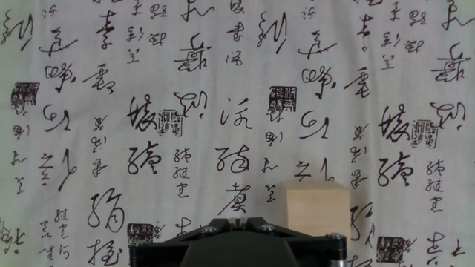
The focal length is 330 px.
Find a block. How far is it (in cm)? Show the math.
Pixel: (315, 199)
Opposite edges: (283, 215), (349, 213)
Span in pixels = √((349 - 283)² + (215 - 213)²) = 66 px
Real span ≈ 6.4 cm
Depth = focal length × real span / span in pixels = 330 × 6.4 / 66 = 32.0 cm
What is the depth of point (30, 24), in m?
0.392
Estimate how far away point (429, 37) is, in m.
0.374
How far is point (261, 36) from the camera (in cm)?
38.2
